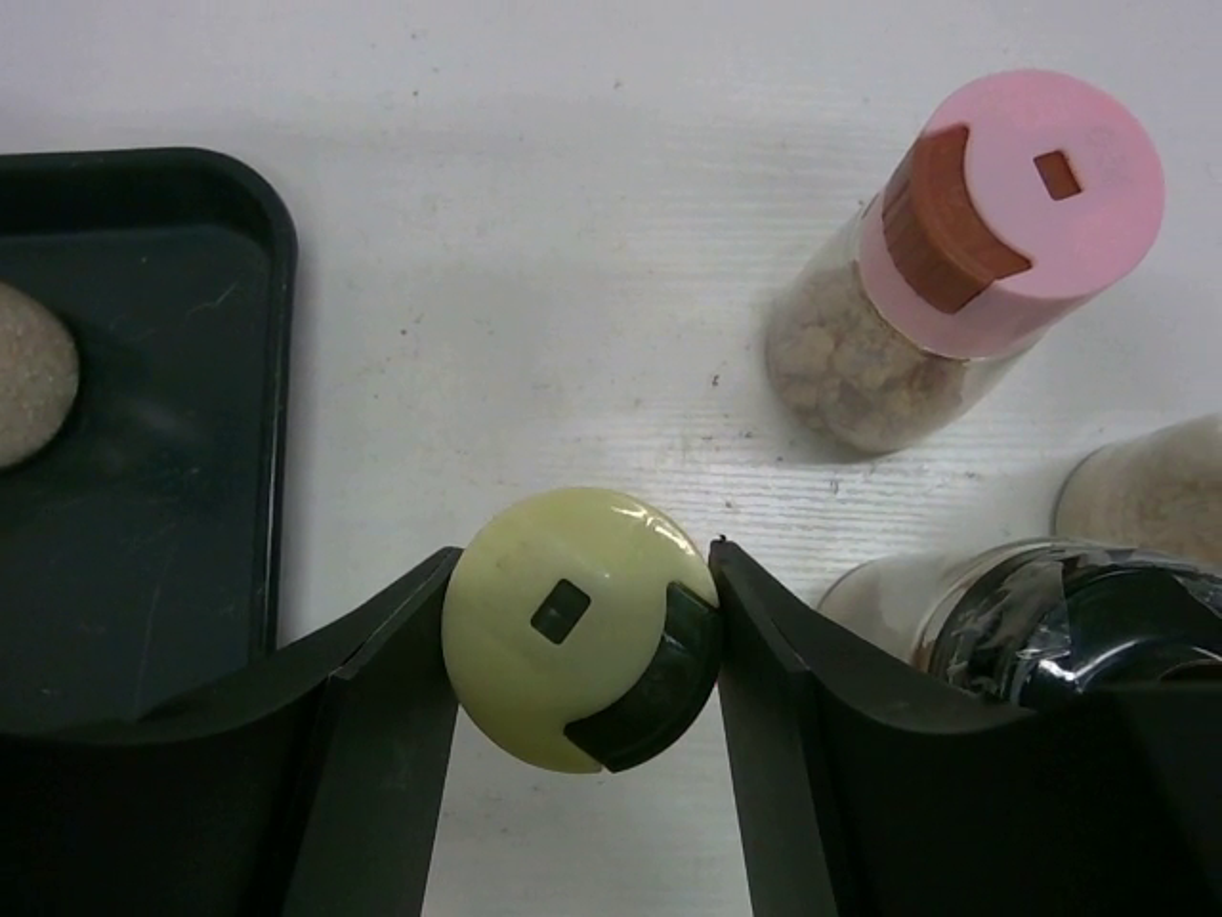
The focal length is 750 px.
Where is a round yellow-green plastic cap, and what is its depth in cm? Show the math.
Position in the image: (573, 621)
Opposite edges: (580, 490), (580, 772)
Span in the image = 772 - 490 = 282 px
Real span ≈ 4.5 cm
Distance = focal length * real span / span in the image = 750 * 4.5 / 282 = 12.0 cm
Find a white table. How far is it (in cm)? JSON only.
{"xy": [573, 230], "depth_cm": 25.2}
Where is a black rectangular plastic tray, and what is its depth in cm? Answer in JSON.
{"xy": [134, 249], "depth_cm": 25.4}
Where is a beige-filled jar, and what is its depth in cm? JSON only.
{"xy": [1156, 488], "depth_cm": 18.6}
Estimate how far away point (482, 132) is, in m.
0.26
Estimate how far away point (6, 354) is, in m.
0.22
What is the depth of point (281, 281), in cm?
22.8
